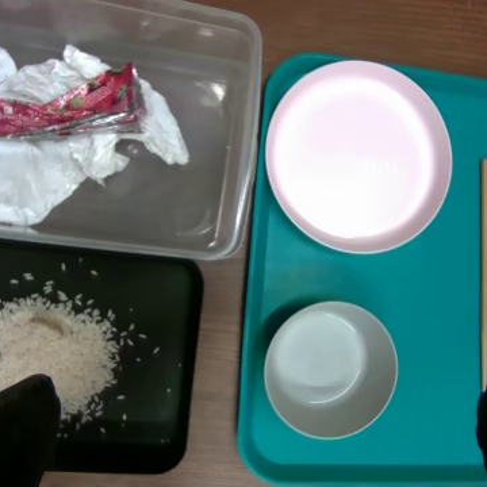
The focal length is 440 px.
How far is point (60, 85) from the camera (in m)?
0.369
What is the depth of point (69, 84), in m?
0.372
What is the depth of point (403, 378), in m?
0.444
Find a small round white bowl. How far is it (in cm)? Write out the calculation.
Pixel: (330, 371)
Edges: (330, 302), (330, 438)
Apparent size = 438 − 302 = 136 px
Physical size ≈ 12.3 cm
Distance = focal length × physical size ÷ apparent size = 440 × 12.3 ÷ 136 = 39.8 cm
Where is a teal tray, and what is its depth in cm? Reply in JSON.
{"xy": [414, 283], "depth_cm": 44.9}
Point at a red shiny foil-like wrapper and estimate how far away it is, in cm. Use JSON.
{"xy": [102, 107], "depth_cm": 36.2}
